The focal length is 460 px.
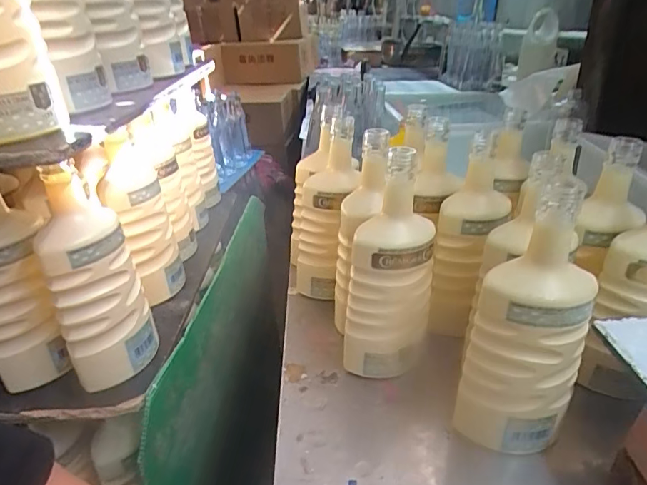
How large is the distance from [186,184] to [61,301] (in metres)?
0.312

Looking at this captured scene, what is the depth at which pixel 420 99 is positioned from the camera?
1.111 m

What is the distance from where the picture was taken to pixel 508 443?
0.430m

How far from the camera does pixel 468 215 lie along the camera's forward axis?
0.526 meters

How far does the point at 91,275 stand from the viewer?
1.415 ft

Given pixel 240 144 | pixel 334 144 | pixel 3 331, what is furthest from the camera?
pixel 240 144

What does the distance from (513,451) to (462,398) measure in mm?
67

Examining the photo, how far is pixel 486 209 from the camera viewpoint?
513 millimetres

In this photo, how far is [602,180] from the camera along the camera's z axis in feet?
1.699

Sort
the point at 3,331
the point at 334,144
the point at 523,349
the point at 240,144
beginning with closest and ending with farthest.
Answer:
1. the point at 523,349
2. the point at 3,331
3. the point at 334,144
4. the point at 240,144

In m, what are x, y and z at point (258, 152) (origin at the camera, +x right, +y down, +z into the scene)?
(-0.180, -0.250, 1.278)

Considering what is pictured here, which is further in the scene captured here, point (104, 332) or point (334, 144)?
point (334, 144)

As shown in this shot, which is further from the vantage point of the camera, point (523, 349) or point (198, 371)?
point (198, 371)

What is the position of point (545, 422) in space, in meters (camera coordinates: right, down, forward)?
(0.203, 0.165, 0.419)

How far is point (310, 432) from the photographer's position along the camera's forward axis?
455mm

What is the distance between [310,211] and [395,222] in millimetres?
167

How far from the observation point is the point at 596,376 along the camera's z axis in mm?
499

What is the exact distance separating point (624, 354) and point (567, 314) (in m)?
0.068

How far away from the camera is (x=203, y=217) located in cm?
80.4

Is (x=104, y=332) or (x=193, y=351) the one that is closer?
(x=104, y=332)

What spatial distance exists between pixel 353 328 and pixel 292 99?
1.239 meters

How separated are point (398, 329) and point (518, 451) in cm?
15.9

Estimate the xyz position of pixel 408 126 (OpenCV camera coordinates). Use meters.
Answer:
(0.114, -0.156, 0.616)
